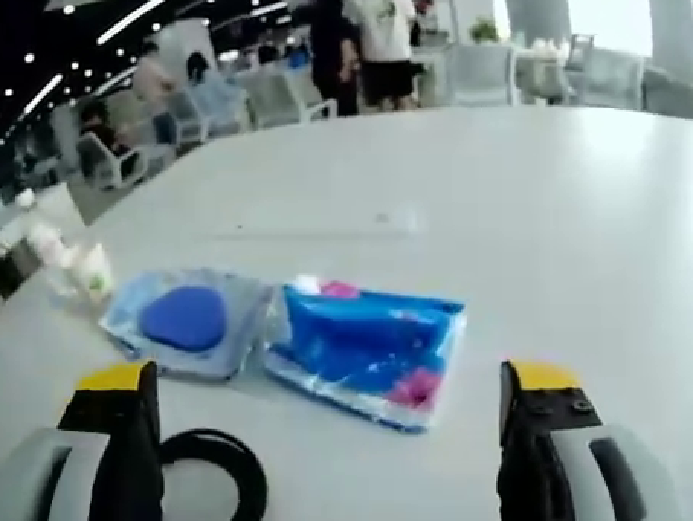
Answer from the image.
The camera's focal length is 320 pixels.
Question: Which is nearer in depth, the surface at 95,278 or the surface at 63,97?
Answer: Checking the surface at 95,278 against the surface at 63,97, the one with less depth is the surface at 95,278.

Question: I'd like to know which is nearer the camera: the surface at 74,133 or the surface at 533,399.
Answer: The nearer to the camera, of the surface at 74,133 and the surface at 533,399, is the surface at 533,399.

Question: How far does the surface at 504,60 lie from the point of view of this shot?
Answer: The surface at 504,60 appears at a camera distance of 1471 mm.

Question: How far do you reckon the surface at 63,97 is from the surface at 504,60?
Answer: The estimated distance from the surface at 504,60 to the surface at 63,97 is 6259 mm.

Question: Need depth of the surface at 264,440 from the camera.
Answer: The distance from the camera to the surface at 264,440 comes out to 188 mm.

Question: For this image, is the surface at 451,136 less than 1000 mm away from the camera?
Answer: Yes

